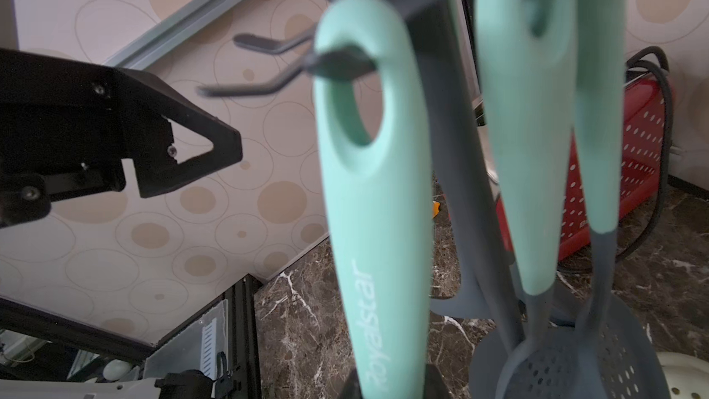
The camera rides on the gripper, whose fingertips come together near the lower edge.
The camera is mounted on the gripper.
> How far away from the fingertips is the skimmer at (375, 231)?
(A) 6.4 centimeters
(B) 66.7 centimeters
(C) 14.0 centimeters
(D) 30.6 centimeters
(A) 6.4 centimeters
